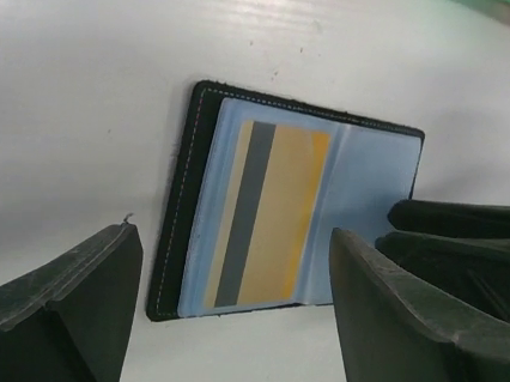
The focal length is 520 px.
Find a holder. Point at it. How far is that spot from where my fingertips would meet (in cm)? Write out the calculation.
Where the fingertips would meet: at (232, 236), depth ≈ 14.9 cm
Holder: at (195, 208), depth ≈ 21.5 cm
Ahead = object depth - fingertip depth = 21.5 - 14.9 = 6.6 cm
Right of the fingertips ≈ -1.7 cm
Down from the fingertips ≈ -0.4 cm
Straight-line distance = √(ahead² + right² + down²) = √(6.6² + (-1.7)² + (-0.4)²) = 6.8 cm
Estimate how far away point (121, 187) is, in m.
0.200
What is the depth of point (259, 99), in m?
0.219
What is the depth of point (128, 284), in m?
0.135
